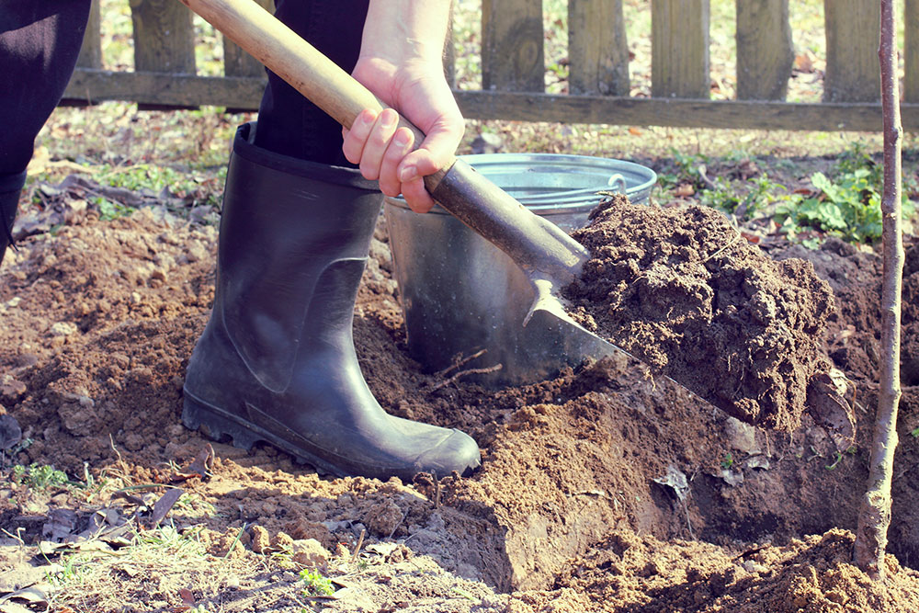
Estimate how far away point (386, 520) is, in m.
1.95
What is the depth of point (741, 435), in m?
2.12
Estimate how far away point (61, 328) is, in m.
2.30
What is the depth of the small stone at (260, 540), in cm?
191.8
